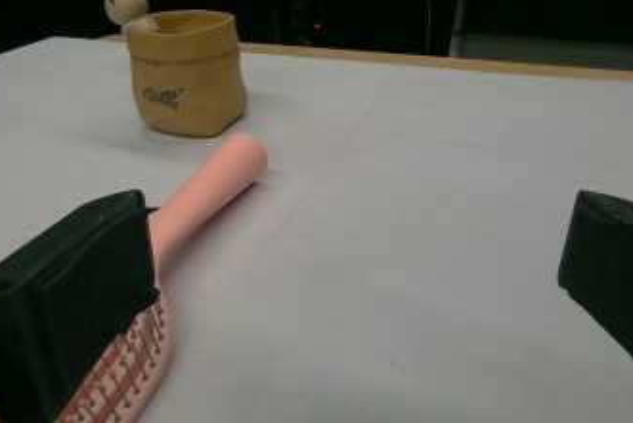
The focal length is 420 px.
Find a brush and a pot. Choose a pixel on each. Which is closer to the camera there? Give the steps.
Brush: pixel (194, 222), depth ~ 20.5 cm
Pot: pixel (186, 71), depth ~ 27.9 cm
Comparison: 20.5 < 27.9
Closer to the camera: brush
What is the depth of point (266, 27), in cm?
184.2
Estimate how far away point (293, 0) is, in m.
1.92
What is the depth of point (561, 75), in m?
0.38
